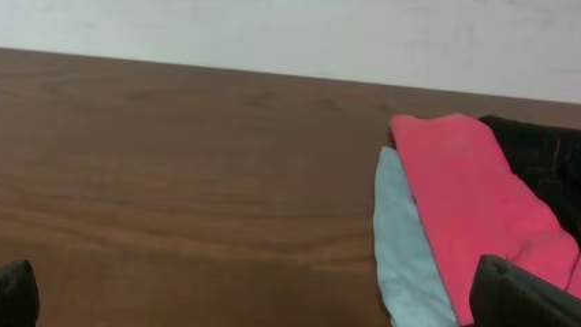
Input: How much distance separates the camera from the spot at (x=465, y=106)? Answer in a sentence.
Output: Along the camera's viewing axis, the spot at (x=465, y=106) is 60.7 cm out.
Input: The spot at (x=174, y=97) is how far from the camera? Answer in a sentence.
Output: The spot at (x=174, y=97) has a depth from the camera of 51.7 cm.
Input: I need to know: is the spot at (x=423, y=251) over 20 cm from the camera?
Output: Yes
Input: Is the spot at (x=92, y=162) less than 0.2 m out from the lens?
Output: No
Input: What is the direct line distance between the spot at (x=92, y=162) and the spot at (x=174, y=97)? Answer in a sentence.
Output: The distance from the spot at (x=92, y=162) to the spot at (x=174, y=97) is 15.3 cm.
